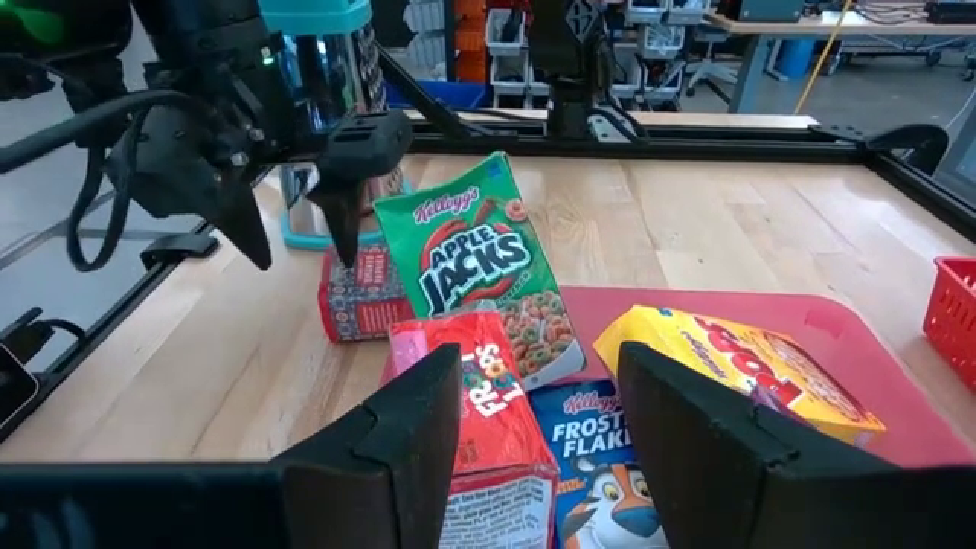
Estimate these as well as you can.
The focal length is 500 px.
What left/right and up/down correction puts the yellow cereal box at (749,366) dead ahead of the jaws?
Right 11.2 cm, down 6.5 cm.
In gripper-forward terms, how far away is the yellow cereal box from the tips?
Around 10.7 cm.
